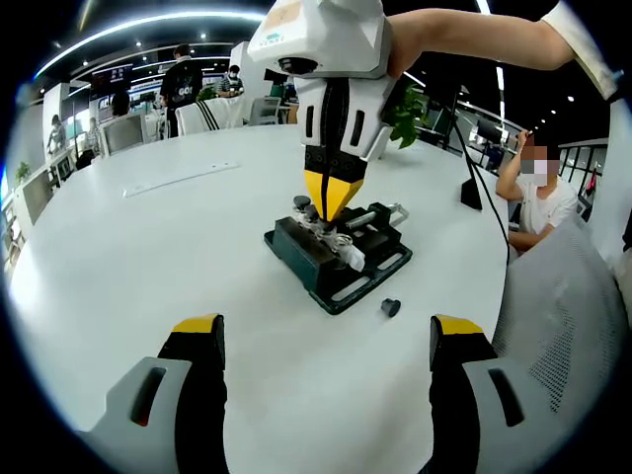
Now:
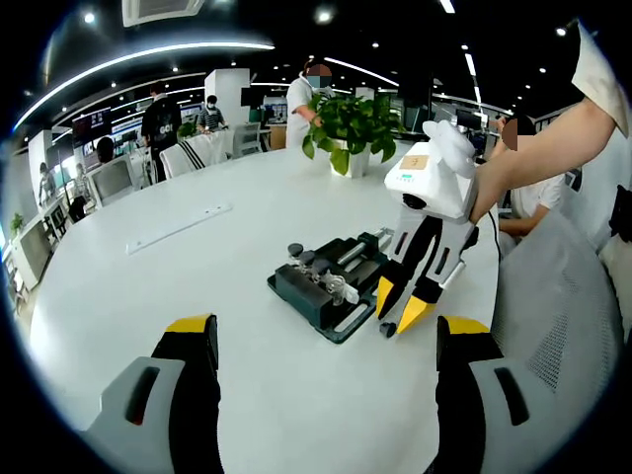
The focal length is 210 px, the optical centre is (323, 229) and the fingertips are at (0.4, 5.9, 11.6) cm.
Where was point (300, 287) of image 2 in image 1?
[301, 242]
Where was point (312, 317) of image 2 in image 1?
[308, 279]
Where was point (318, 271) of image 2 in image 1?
[324, 226]
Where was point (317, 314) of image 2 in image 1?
[315, 275]
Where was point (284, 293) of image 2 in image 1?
[281, 250]
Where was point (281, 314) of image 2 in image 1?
[275, 273]
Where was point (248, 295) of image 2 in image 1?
[242, 249]
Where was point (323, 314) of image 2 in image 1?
[321, 276]
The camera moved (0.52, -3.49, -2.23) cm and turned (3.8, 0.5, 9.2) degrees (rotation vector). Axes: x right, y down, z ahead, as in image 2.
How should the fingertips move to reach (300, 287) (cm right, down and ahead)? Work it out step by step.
In image 1: (301, 242)
Lens distortion: too large to triangulate
Estimated depth ~ 22.1 cm
Right of the camera ~ -2.5 cm
Down from the camera ~ 6.3 cm
Offset = (right, down, depth) - fingertips = (-2.5, 6.3, 22.1) - (0.4, 5.9, 11.6) = (-2.9, 0.4, 10.5) cm
Between the fingers? no
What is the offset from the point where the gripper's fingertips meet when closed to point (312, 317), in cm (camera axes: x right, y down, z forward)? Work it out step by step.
In image 1: (308, 279)
Lens distortion: too large to triangulate
Estimated depth ~ 21.5 cm
Right of the camera ~ -1.2 cm
Down from the camera ~ 9.6 cm
Offset = (right, down, depth) - fingertips = (-1.2, 9.6, 21.5) - (0.4, 5.9, 11.6) = (-1.6, 3.7, 9.9) cm
Between the fingers? no
